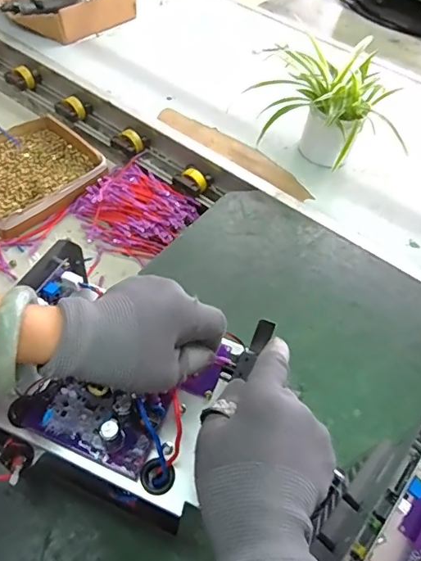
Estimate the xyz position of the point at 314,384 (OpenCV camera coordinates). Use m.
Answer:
(0.124, 0.124, 0.567)

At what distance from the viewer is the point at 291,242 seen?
2.245ft

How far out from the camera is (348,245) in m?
0.695

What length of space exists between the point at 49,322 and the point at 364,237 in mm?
529

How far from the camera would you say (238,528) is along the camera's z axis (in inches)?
10.21

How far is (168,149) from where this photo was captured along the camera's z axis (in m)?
0.833

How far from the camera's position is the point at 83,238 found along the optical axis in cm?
76.4

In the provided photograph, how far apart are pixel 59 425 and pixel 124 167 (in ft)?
1.797

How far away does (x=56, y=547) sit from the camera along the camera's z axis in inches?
17.79

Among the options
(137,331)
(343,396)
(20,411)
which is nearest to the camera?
(137,331)

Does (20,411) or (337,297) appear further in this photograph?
(337,297)

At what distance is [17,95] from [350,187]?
0.686 m

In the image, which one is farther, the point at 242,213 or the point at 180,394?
the point at 242,213

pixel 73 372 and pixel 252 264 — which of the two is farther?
pixel 252 264

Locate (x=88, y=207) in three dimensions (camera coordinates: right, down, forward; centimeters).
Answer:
(-21.0, -12.6, 79.0)

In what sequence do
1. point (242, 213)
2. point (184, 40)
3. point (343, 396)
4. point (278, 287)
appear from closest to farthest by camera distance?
point (343, 396)
point (278, 287)
point (242, 213)
point (184, 40)

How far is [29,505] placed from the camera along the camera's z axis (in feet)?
1.552

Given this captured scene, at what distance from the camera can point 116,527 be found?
1.515 feet

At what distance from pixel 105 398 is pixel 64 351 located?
100 mm

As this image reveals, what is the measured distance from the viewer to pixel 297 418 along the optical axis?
0.292m

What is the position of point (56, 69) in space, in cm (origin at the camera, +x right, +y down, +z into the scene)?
(-30.8, -42.5, 90.9)

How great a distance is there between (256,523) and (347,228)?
1.750 ft

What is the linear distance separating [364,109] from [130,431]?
0.601 meters
